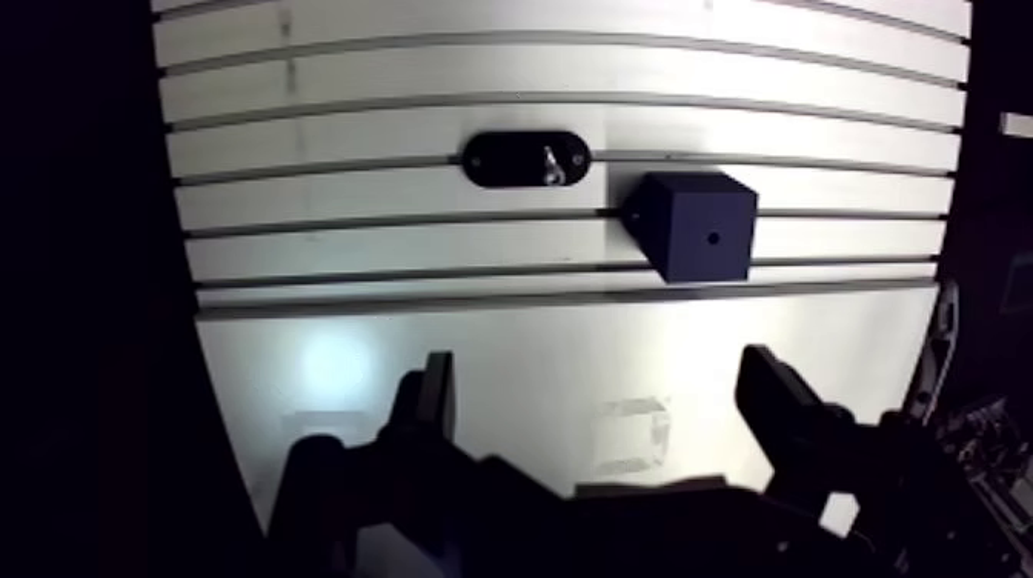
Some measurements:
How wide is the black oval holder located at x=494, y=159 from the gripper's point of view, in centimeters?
~4.5 cm.

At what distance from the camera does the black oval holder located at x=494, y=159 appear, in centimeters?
~45.6 cm.

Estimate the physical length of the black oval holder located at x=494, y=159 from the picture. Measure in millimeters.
~109 mm.

